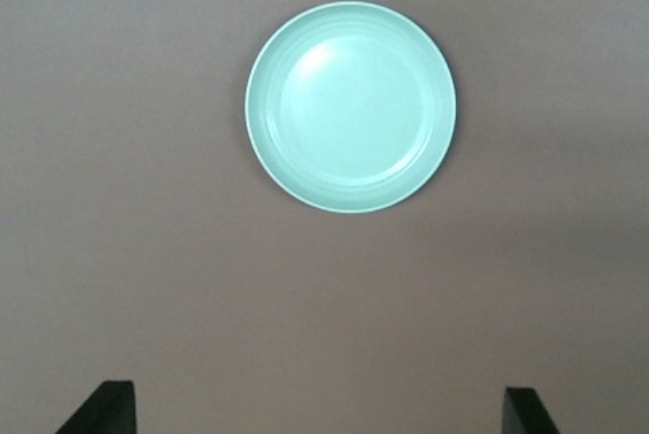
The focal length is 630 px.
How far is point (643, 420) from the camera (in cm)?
67.5
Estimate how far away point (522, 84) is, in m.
0.61
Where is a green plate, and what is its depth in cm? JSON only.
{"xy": [350, 107], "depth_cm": 61.2}
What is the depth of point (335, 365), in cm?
67.0
